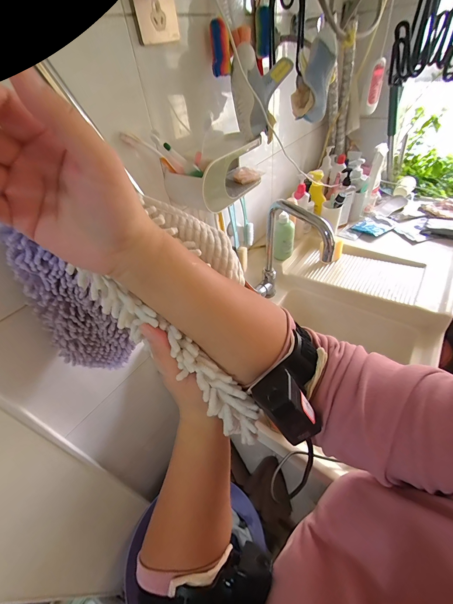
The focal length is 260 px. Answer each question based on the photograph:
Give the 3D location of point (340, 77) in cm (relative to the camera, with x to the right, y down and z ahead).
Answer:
(41.8, -82.3, 96.6)

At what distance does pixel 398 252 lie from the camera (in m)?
0.87

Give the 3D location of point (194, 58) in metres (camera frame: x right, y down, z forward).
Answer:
(-0.063, -0.475, 0.513)

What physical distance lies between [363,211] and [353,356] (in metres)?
0.99

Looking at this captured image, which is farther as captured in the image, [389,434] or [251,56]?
[251,56]

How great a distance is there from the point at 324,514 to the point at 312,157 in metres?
1.12

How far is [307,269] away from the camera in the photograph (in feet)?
2.95

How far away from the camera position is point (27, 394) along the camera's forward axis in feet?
1.52

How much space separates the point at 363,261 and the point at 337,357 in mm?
784

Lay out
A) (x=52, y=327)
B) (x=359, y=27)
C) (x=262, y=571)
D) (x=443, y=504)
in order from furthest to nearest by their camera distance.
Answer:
(x=359, y=27), (x=52, y=327), (x=262, y=571), (x=443, y=504)

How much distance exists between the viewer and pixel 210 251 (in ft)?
0.88

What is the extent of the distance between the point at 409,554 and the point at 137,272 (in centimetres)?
27.7

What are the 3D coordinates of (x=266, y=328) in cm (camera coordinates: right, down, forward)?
(3.4, 2.3, 22.7)

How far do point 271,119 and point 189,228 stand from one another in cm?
43.5

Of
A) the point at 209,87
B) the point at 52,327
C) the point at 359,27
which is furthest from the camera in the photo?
the point at 359,27

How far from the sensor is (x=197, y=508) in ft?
0.81

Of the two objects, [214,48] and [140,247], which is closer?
[140,247]

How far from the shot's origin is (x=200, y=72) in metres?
0.53

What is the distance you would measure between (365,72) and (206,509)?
1215 millimetres

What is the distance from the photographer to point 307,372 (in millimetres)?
237

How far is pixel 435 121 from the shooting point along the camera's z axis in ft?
3.76

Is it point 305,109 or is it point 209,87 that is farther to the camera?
point 305,109

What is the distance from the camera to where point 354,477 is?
260 millimetres
